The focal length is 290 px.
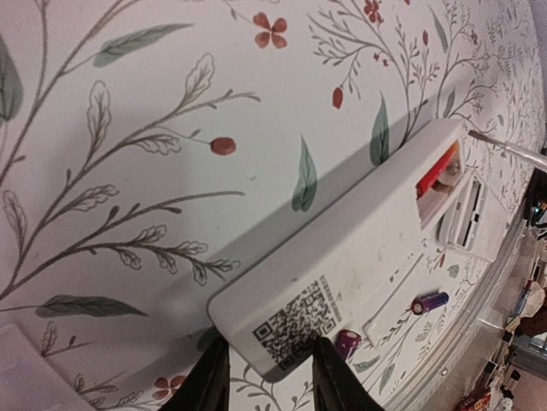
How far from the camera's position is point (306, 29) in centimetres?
9.2

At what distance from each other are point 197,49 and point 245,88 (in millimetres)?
19

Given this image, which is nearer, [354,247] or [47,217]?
[47,217]

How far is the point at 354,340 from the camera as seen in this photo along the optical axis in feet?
0.42

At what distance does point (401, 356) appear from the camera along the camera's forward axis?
18.3 cm

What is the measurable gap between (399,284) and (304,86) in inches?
4.83

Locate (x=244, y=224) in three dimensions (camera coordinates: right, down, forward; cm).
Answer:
(-0.8, 0.8, 9.4)

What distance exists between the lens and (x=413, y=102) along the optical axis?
0.427 feet

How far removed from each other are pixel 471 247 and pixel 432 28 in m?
0.14

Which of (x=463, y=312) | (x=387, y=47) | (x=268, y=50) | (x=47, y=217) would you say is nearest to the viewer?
(x=47, y=217)

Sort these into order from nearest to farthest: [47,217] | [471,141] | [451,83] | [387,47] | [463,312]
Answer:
[47,217] < [387,47] < [451,83] < [471,141] < [463,312]

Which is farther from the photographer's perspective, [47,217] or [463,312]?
[463,312]

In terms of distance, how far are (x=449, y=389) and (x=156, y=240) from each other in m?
0.50

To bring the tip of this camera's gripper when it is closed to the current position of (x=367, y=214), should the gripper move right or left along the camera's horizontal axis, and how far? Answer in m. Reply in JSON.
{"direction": "right", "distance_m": 0.032}

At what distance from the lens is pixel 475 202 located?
0.554ft

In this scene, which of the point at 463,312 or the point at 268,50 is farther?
the point at 463,312

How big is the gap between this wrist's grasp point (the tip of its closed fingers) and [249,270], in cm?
3.0

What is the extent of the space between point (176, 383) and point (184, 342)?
0.02 m

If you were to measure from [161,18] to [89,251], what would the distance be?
0.07 metres

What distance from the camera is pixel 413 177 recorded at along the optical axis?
0.10 meters

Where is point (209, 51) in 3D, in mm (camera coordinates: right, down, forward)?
(-18, -44, 77)

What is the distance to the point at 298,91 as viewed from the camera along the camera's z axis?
95 millimetres

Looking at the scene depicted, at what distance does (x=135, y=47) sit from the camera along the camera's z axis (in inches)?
2.60

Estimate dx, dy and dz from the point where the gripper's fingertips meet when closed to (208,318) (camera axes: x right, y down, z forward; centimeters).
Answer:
(-2.2, -1.1, 0.0)

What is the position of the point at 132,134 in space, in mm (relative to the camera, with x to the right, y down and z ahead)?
(-37, -18, 71)

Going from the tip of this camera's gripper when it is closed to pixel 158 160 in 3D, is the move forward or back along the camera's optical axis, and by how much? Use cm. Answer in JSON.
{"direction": "back", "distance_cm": 1.7}

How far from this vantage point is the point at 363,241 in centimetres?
9.4
